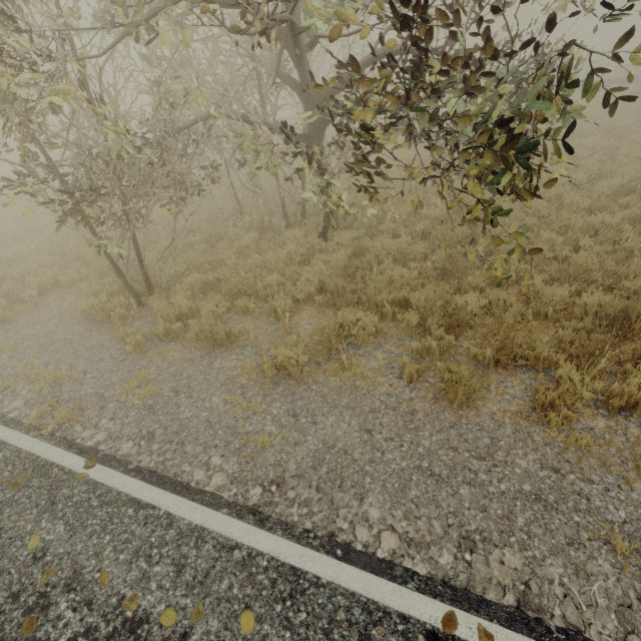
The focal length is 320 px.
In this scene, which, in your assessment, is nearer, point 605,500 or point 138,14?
point 605,500

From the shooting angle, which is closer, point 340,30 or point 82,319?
point 340,30

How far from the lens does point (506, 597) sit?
2650 mm

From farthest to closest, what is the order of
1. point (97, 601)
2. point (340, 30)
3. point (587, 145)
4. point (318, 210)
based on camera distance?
point (587, 145), point (318, 210), point (97, 601), point (340, 30)

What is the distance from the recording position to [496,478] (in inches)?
134

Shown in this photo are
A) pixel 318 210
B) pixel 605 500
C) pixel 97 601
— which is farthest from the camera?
pixel 318 210

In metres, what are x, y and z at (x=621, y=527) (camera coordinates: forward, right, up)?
(2.94, 2.76, -1.90)

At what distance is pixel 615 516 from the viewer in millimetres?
3014

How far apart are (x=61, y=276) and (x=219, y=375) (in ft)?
21.3

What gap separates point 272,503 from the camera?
347 centimetres

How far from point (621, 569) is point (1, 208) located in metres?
23.4

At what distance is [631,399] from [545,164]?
31.9ft

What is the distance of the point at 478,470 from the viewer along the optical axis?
350 centimetres

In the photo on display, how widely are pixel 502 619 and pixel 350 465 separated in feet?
5.75

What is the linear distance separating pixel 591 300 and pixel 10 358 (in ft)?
33.8

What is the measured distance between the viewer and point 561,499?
318 centimetres

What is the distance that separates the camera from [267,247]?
28.1ft

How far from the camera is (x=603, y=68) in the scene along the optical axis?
2.75 meters

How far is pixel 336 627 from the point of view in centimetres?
253

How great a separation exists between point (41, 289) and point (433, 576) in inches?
404

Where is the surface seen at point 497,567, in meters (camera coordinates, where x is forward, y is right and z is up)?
(2.82, 1.55, -2.17)

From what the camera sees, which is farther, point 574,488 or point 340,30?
point 574,488

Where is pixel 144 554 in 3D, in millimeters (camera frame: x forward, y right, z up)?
(3098, -1699, -2260)
